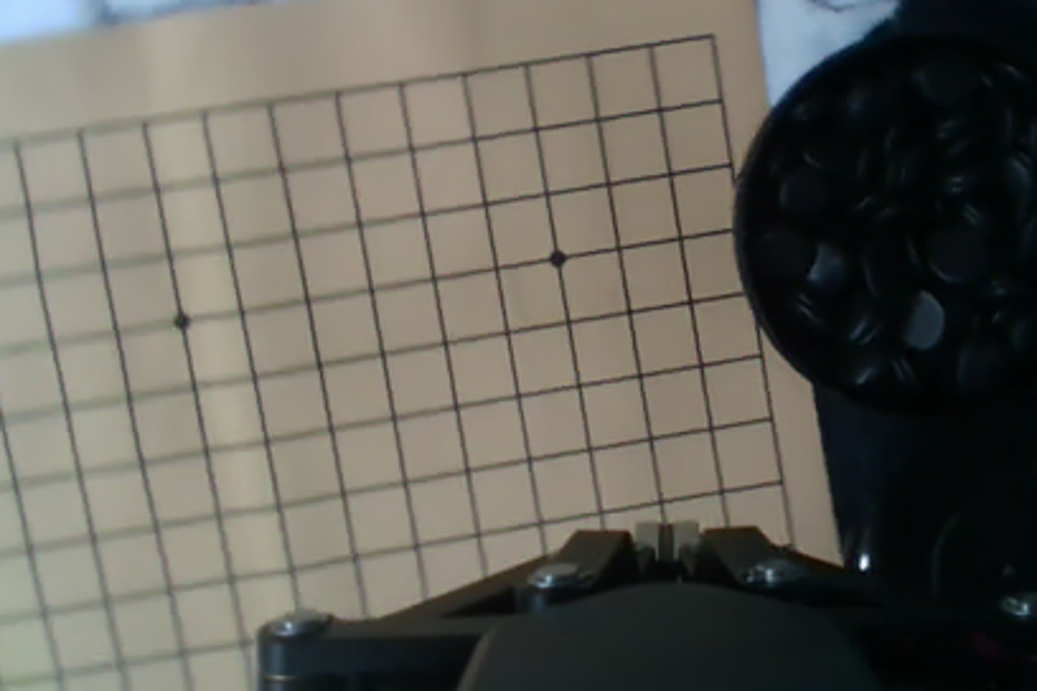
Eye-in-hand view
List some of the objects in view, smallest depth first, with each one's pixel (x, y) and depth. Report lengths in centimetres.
1. black go stone: [867, 105], 37.9 cm
2. black go stone: [946, 82], 38.1 cm
3. black go stone: [806, 311], 38.1 cm
4. black go stone: [840, 158], 38.1 cm
5. black go stone: [865, 369], 38.1 cm
6. black go stone: [784, 252], 38.2 cm
7. black go stone: [982, 367], 38.2 cm
8. black go stone: [804, 194], 38.2 cm
9. black go stone: [857, 323], 38.2 cm
10. black go stone: [829, 270], 38.3 cm
11. black go stone: [923, 323], 38.4 cm
12. black go stone: [959, 255], 38.4 cm
13. black go stone: [888, 273], 38.4 cm

